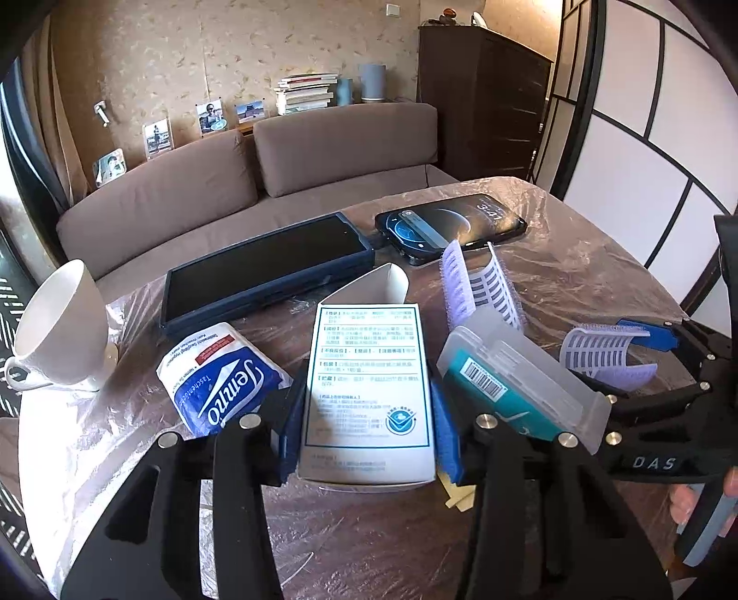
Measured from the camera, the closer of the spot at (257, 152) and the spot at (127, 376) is the spot at (127, 376).
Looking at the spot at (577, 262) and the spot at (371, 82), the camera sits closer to the spot at (577, 262).
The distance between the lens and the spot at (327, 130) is 1019 millimetres.
